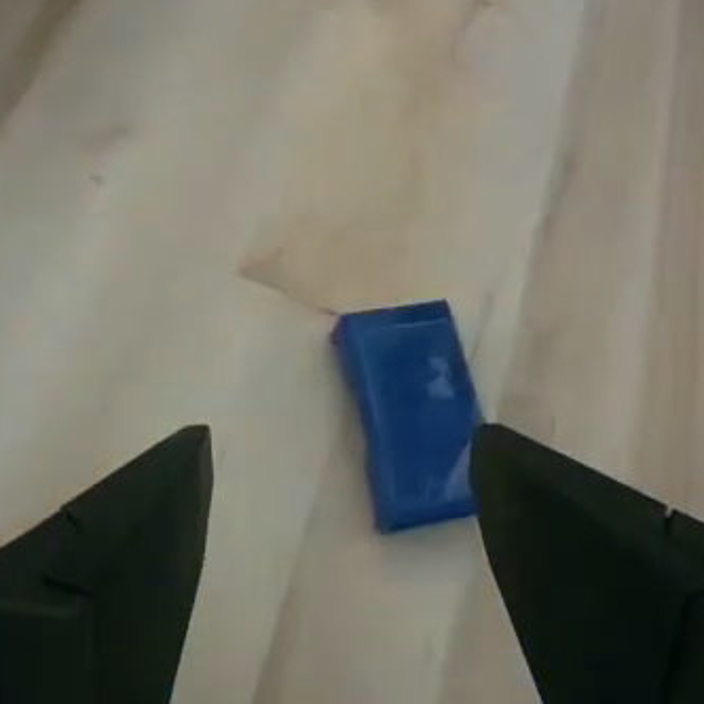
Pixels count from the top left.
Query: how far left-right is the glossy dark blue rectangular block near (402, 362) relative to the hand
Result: My estimate is 2.3 cm right.
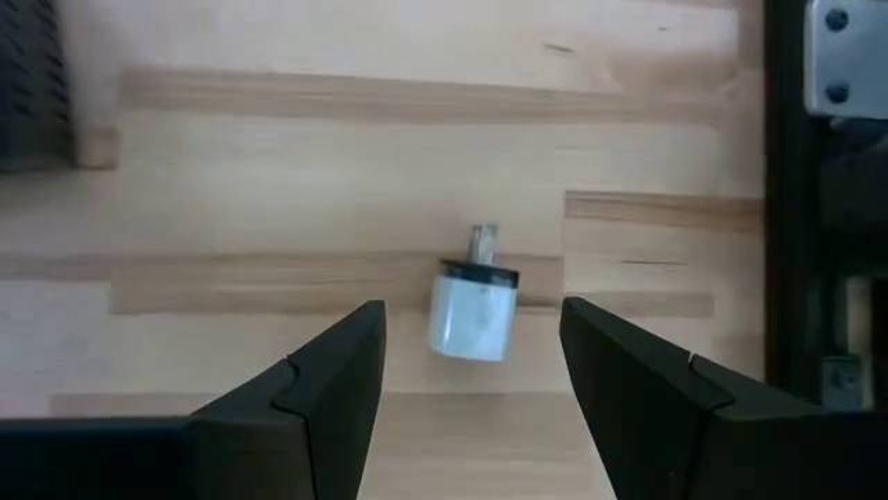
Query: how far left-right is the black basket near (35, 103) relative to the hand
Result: My estimate is 15.3 cm left.
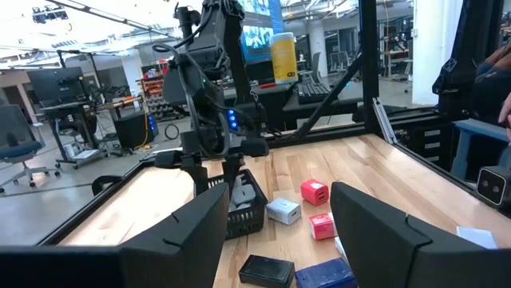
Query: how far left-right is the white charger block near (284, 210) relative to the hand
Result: My estimate is 3.2 cm right.
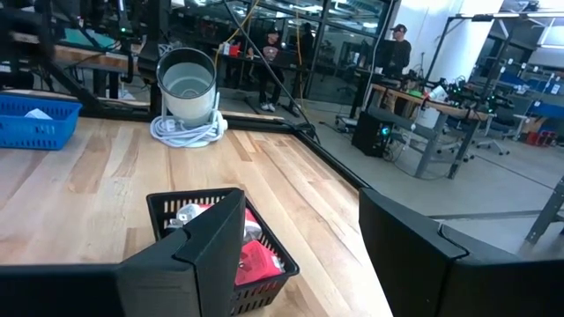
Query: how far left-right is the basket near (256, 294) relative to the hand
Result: My estimate is 3.3 cm left.
